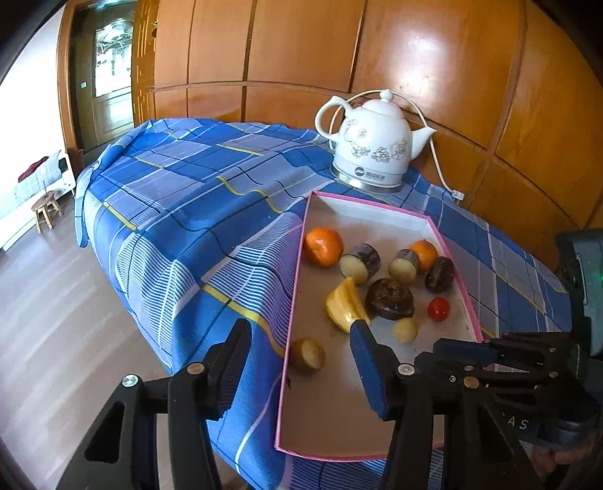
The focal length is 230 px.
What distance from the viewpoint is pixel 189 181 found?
1.197 feet

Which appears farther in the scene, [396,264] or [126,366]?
[126,366]

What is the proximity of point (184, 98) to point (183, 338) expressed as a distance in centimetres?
109.8

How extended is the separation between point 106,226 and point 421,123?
2.264 ft

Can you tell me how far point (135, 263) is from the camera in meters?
0.229

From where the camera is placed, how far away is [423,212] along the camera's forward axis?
381mm

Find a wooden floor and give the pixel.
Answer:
(49, 320)

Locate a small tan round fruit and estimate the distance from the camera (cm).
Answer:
(404, 330), 18.2 cm

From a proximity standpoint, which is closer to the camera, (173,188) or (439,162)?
(173,188)

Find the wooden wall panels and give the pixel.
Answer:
(415,49)

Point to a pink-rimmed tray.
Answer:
(292, 302)

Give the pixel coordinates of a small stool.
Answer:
[42, 208]

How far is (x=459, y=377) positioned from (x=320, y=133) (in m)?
0.457

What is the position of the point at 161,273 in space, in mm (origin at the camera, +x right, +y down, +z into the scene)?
(-146, 11, 214)

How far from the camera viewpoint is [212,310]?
0.199m

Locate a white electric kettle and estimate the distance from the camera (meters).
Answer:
[371, 145], 0.350 meters

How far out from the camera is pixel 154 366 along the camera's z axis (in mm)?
629

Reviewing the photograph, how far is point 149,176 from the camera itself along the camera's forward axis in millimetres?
374

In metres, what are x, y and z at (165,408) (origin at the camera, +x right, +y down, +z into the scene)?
(-0.048, 0.052, 0.061)

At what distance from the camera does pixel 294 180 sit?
0.380m

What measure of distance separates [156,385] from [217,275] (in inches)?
6.41

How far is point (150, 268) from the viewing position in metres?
0.219

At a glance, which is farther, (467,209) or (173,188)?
(467,209)
